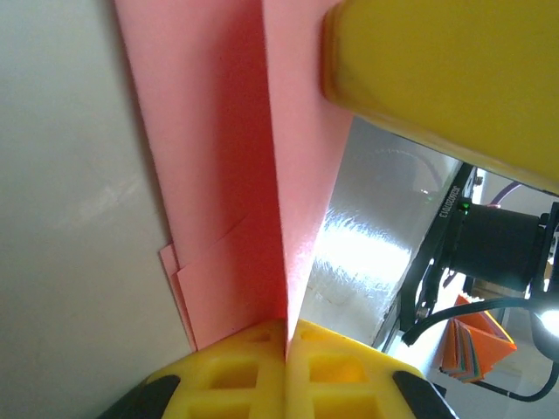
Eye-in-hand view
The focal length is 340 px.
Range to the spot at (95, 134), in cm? Close to 4.6 cm.
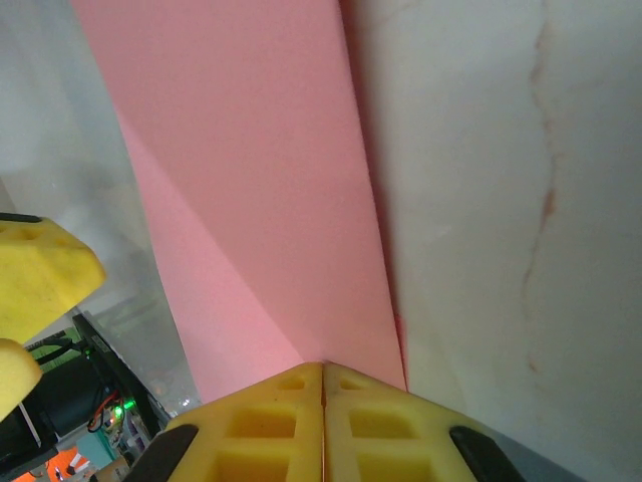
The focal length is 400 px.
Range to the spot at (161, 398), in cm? Close to 28.5 cm.
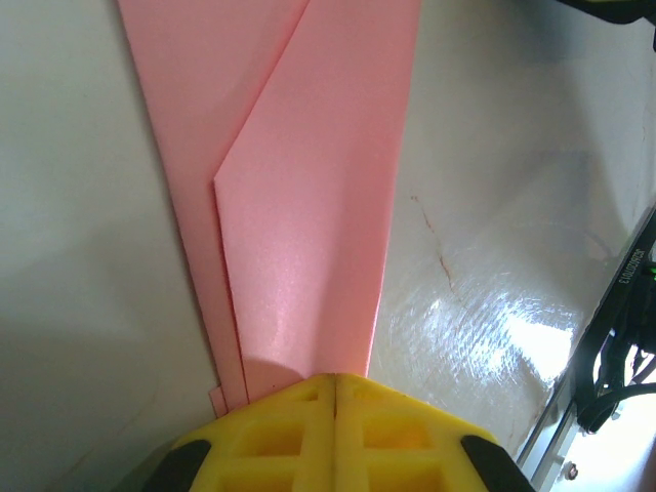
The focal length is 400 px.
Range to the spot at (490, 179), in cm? Close to 13.3 cm.
